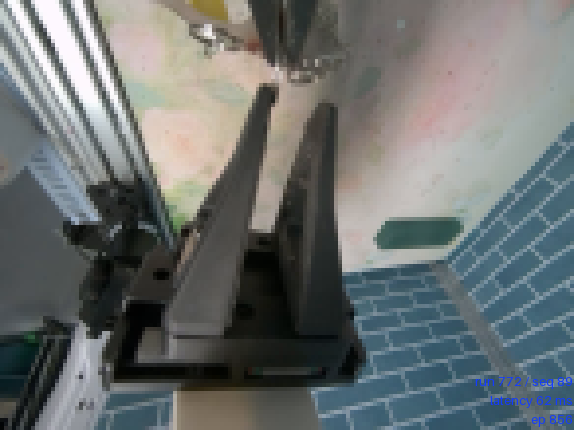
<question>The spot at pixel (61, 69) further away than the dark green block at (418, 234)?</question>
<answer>nope</answer>
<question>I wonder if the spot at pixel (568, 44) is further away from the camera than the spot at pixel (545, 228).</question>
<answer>nope</answer>
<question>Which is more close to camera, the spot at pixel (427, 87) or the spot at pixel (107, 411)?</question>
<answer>The spot at pixel (427, 87) is closer.</answer>
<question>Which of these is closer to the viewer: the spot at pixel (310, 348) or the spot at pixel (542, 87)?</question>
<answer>The spot at pixel (310, 348), it seems.</answer>
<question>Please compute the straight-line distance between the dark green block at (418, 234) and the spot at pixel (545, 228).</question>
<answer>It's about 244 mm.</answer>
